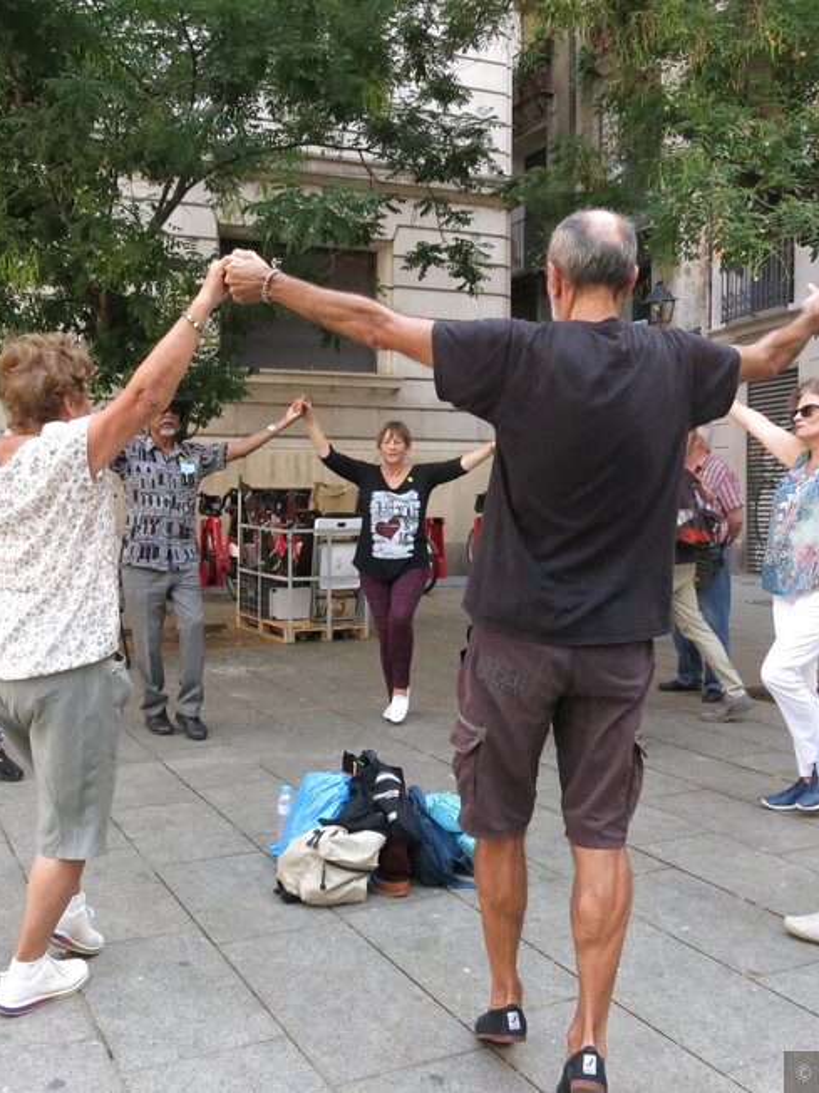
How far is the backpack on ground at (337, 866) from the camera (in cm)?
377.0
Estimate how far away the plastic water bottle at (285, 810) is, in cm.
436.5
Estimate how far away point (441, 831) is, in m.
3.941
